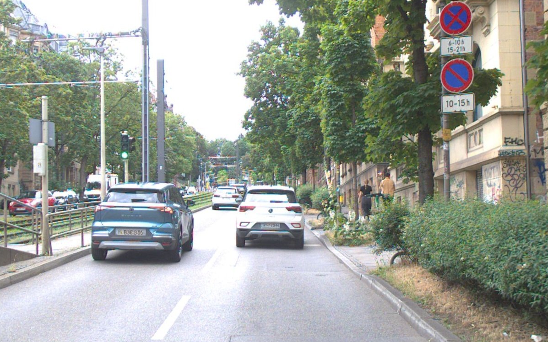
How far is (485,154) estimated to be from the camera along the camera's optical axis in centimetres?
1790

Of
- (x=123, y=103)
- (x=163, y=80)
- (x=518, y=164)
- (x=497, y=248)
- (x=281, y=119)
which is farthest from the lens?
(x=123, y=103)

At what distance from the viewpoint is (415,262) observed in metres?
12.0

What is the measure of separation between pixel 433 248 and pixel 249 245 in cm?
1182

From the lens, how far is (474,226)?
6680 millimetres

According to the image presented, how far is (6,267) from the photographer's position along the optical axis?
483 inches

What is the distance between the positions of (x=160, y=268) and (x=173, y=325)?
5.78m

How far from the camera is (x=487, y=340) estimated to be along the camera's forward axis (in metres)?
6.49

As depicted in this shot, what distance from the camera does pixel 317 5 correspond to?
12.6 metres

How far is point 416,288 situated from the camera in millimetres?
9502

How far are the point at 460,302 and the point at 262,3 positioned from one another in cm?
602

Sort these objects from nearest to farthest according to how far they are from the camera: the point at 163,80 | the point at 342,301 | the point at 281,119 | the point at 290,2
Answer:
1. the point at 342,301
2. the point at 290,2
3. the point at 163,80
4. the point at 281,119

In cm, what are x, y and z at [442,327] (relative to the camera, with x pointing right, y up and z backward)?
(171, -152, -749)

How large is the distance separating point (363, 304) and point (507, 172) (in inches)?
329

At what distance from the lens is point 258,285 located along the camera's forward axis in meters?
11.6

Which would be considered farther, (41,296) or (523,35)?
(523,35)

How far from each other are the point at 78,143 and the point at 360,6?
5049 cm

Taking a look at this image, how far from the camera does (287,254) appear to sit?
1722 centimetres

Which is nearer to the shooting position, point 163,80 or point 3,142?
point 163,80

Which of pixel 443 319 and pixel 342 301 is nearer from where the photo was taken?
pixel 443 319

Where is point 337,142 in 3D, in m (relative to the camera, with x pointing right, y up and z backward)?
(1.76, 0.75, -20.36)

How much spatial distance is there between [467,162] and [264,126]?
90.3 ft

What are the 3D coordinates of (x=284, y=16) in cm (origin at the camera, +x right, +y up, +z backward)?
(16, 233, -1173)
